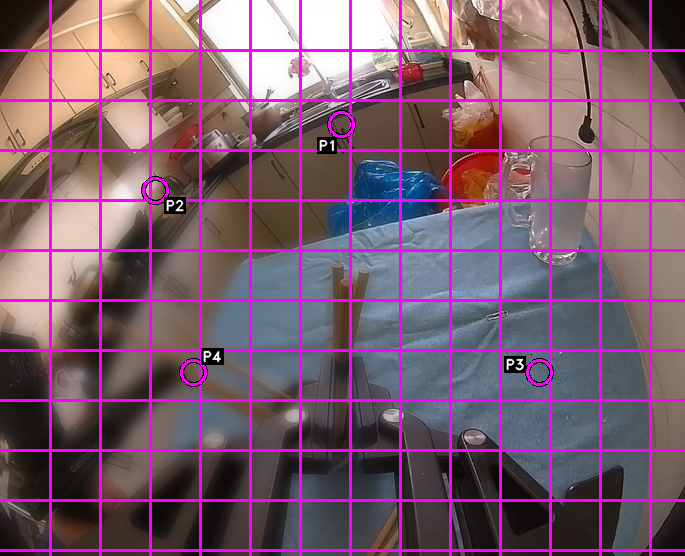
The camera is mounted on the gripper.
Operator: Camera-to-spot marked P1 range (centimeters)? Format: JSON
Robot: {"answer_cm": 106.4}
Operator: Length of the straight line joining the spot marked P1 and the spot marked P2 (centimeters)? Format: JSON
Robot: {"answer_cm": 130.6}
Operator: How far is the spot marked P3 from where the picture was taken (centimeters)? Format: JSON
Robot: {"answer_cm": 20.8}
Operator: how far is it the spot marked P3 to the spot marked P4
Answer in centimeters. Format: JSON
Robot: {"answer_cm": 32.7}
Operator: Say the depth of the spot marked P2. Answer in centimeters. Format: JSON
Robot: {"answer_cm": 136.8}
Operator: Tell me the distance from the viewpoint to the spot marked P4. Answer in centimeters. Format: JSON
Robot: {"answer_cm": 17.9}
